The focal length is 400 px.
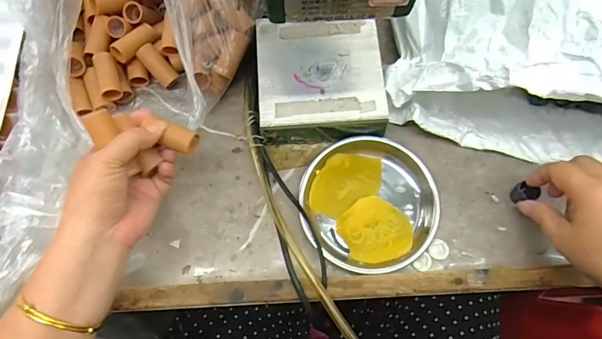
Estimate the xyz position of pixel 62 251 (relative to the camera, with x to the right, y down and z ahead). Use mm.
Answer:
(-170, 58, 289)

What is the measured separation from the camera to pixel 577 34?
1.058 feet

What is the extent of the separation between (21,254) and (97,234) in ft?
0.318

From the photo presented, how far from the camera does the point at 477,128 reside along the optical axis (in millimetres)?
418

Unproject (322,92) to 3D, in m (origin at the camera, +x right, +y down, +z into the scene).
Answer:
(0.021, -0.074, 0.388)

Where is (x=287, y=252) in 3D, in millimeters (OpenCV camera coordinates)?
(-12, 74, 359)

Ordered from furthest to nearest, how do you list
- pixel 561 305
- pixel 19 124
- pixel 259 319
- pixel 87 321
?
pixel 561 305, pixel 259 319, pixel 19 124, pixel 87 321

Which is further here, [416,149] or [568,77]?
[416,149]

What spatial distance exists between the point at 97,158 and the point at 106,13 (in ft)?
0.659

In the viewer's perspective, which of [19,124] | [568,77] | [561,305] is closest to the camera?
[568,77]

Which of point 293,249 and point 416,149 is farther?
point 416,149

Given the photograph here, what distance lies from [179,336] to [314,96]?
32.0 centimetres

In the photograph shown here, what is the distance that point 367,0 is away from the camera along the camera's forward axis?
241 mm

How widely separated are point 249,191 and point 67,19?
242mm

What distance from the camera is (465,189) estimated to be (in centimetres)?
40.6

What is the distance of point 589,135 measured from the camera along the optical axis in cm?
41.6

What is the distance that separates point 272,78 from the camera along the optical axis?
0.393m

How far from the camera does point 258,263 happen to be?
0.388 meters

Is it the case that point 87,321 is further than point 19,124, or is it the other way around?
point 19,124

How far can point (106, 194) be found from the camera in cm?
29.9

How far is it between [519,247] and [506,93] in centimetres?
15.9

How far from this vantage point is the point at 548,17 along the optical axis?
33.6 cm

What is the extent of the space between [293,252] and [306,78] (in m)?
0.165
